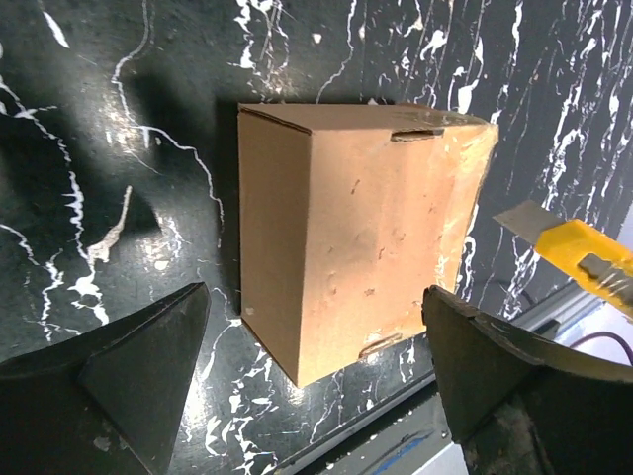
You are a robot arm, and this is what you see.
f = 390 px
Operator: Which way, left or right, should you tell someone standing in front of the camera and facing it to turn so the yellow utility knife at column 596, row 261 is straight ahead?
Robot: left
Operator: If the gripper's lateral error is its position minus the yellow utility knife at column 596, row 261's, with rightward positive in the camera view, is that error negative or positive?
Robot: negative
